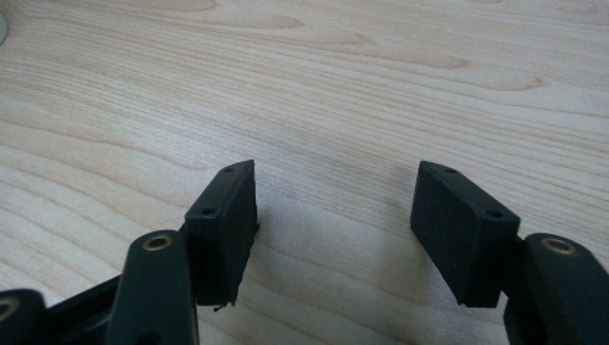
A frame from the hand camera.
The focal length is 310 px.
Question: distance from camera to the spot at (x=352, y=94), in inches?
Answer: 5.5 in from the camera.

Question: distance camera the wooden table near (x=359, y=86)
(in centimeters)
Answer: About 14.2 cm.

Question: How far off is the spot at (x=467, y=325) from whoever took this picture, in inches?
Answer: Looks like 3.7 in.

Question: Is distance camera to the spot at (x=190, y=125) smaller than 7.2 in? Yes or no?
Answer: yes

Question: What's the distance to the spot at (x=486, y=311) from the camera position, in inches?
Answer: I'd estimate 3.6 in.

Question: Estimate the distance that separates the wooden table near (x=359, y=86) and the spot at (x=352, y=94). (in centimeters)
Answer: Estimated: 0.6 cm.

